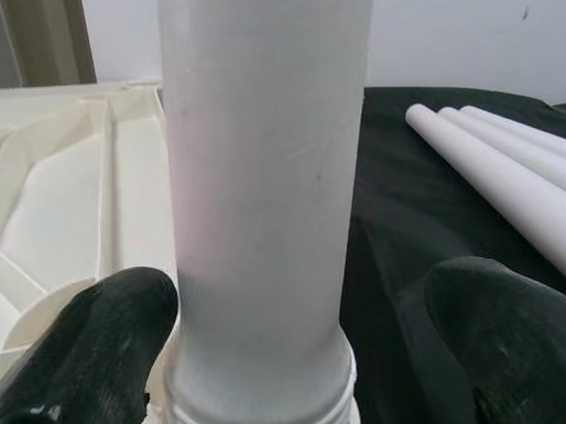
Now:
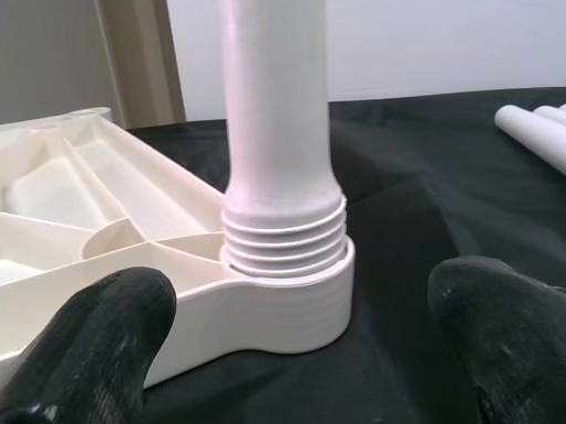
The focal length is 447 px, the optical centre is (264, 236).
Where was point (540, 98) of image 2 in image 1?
[444, 98]
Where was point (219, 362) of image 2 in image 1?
hidden
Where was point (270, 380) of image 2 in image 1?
hidden
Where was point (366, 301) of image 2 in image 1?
hidden
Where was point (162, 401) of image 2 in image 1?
out of view
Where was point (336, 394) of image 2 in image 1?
hidden
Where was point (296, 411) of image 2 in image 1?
out of view
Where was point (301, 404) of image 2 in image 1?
out of view
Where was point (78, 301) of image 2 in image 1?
on the gripper
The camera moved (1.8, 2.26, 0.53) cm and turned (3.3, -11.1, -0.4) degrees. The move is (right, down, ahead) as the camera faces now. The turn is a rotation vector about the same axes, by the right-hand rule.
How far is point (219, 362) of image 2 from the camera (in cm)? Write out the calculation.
In image 1: hidden, so can't triangulate
Estimated depth ≈ 16.7 cm
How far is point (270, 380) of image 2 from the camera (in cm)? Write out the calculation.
In image 1: hidden, so can't triangulate
Estimated depth ≈ 15.7 cm
